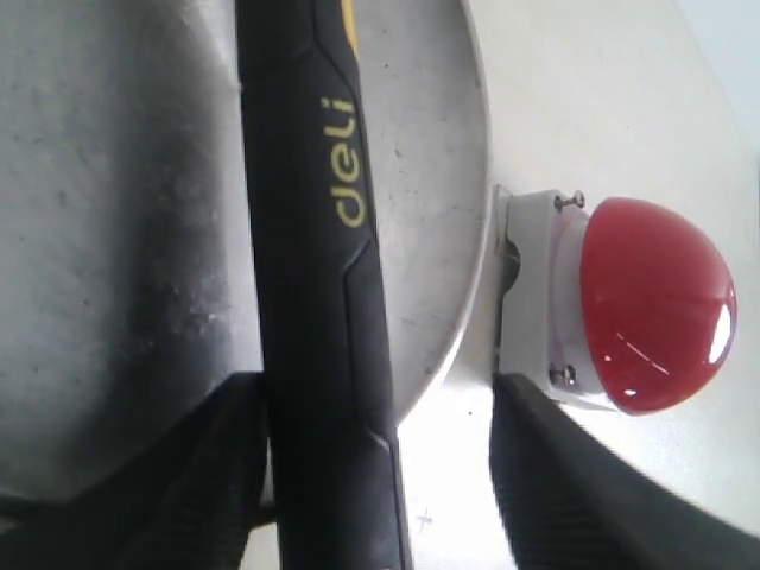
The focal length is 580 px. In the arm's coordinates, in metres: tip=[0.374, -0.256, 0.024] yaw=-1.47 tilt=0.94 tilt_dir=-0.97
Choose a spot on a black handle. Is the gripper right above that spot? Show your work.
Black handle: pixel (315, 236)
Going straight down, the gripper lands at: (251, 388)
Gap right in the image ≈ -0.023 m (as if seen from straight overhead; perspective puts the point's pixel right of the landing spot)
Gap up in the image ≈ 0.035 m
Image right, in the arm's axes = (cos(yaw), sin(yaw)) = (cos(-1.47), sin(-1.47)) = (0.101, -0.995)
Image up, in the arm's axes = (-sin(yaw), cos(yaw)) = (0.995, 0.101)
Move = gap right · image right + gap up · image up = -0.023 · (0.101, -0.995) + 0.035 · (0.995, 0.101) = (0.033, 0.026) m
New position = tip + move = (0.374, -0.256) + (0.033, 0.026) = (0.407, -0.230) m
Length of the move = √(0.033² + 0.026²) = 0.042 m
Lined up (within 0.02 m)? 0.042 ≥ 0.02, so no
